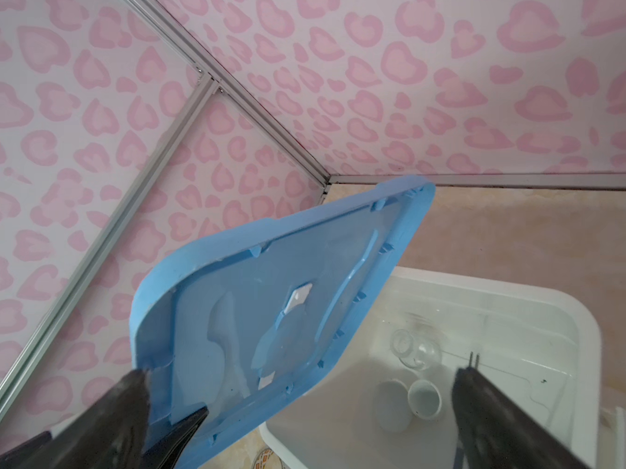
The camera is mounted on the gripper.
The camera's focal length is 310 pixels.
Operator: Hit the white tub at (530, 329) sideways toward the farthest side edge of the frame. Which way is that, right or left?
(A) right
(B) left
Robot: B
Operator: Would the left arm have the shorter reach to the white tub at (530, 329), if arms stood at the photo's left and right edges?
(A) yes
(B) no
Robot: B
